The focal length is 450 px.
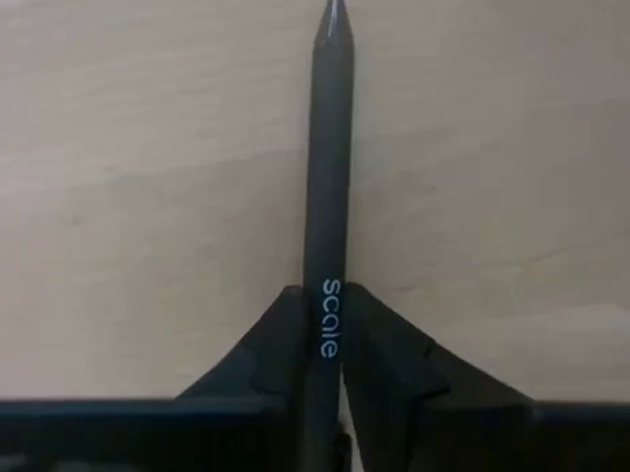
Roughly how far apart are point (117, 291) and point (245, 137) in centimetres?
4.7

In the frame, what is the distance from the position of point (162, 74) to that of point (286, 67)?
0.093ft

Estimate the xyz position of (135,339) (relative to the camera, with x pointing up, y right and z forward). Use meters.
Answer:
(-0.024, -0.042, 0.102)

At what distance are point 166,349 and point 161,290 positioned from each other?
1.4 cm

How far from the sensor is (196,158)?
10.1cm

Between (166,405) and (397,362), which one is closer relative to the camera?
(166,405)

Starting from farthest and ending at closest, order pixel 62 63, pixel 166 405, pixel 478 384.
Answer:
pixel 62 63 > pixel 478 384 > pixel 166 405

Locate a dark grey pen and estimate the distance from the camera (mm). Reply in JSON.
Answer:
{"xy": [327, 169], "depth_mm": 94}

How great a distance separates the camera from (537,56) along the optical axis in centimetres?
10.2

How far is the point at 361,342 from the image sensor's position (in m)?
0.084

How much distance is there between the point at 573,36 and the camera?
4.02 inches

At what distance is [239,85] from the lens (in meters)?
0.100

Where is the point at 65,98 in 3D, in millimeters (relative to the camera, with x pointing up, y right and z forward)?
(32, -58, 99)

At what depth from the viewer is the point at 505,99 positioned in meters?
0.102

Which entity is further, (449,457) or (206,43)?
(206,43)

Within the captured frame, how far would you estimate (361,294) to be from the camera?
10.1cm

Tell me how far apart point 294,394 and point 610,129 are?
9.2cm

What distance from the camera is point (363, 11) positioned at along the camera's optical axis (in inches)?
3.94
